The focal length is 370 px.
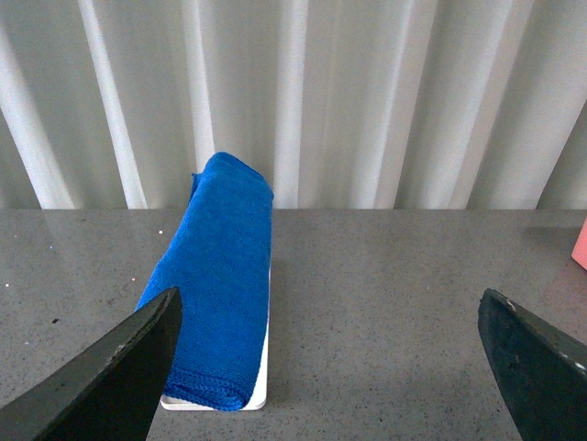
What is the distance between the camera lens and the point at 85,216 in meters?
0.670

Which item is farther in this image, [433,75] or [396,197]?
[396,197]

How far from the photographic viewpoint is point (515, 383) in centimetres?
8.5

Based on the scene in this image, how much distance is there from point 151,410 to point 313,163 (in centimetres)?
61.8

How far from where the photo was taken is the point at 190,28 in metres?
0.536

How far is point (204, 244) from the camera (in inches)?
11.69

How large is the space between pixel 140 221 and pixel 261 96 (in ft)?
1.013

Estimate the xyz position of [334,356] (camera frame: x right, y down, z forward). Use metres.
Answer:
(0.048, 0.152, 0.427)

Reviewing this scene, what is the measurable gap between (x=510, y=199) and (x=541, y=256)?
7.36 inches

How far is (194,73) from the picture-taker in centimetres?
57.3

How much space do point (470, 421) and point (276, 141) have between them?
0.495 m

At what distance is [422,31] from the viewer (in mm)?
563

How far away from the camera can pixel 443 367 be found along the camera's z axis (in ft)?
1.380

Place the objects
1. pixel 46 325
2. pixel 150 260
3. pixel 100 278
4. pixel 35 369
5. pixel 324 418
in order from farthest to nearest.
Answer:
1. pixel 150 260
2. pixel 100 278
3. pixel 46 325
4. pixel 35 369
5. pixel 324 418

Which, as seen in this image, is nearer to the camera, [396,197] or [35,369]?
[35,369]

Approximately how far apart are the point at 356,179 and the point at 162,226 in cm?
37.6

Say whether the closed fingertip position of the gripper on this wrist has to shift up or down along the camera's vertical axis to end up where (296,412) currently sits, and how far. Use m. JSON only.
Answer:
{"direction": "down", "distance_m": 0.165}

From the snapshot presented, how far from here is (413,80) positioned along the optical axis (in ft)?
1.987

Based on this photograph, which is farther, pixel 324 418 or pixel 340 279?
pixel 340 279

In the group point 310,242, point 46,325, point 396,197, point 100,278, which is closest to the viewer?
point 46,325

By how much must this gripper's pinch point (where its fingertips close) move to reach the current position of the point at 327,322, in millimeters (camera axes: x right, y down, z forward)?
(35, 102, 370)

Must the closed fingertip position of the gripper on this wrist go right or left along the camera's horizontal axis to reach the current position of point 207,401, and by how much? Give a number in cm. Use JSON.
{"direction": "left", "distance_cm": 6.0}

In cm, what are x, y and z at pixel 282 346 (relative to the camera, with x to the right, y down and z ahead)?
(-1.4, 14.3, 43.5)

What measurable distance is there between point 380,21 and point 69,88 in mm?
517

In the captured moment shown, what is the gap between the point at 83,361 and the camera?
0.070 meters

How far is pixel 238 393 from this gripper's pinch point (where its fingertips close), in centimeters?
14.6

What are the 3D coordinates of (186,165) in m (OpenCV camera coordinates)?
(-0.206, -0.115, 0.704)
